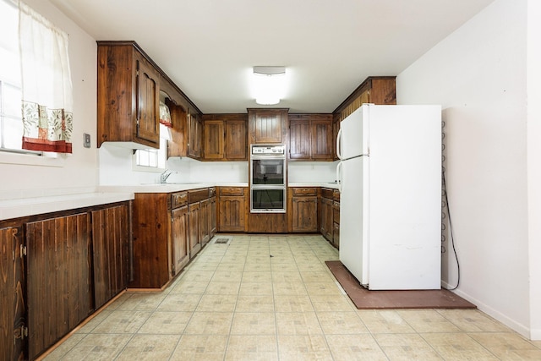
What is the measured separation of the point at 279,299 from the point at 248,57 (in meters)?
2.41

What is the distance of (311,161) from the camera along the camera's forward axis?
523 cm

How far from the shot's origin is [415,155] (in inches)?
92.9

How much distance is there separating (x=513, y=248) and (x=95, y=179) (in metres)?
3.36

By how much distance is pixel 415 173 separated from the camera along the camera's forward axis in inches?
92.9

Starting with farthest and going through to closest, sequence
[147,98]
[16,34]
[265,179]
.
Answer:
[265,179] > [147,98] > [16,34]

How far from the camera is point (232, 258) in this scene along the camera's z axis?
3396 mm

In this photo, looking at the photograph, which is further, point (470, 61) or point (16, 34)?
point (470, 61)

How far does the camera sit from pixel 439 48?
252 cm

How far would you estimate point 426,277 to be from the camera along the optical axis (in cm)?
235

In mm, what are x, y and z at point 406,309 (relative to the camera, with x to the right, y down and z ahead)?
(1057, 1007, 2047)

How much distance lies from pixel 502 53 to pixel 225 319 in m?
2.76

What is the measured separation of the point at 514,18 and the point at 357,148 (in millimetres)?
1360

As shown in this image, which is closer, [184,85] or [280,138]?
[184,85]

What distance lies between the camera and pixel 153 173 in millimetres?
3611

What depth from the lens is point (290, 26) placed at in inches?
87.3

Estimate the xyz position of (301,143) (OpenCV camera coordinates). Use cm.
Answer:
(61, -73, 518)

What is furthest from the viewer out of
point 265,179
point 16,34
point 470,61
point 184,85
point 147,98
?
point 265,179

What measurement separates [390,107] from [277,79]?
58.0 inches

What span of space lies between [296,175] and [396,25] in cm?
354

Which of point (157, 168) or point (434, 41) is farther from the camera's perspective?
point (157, 168)

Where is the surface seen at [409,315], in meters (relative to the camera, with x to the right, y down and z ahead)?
(1.04, 1.01, 1.96)

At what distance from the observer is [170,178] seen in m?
4.52
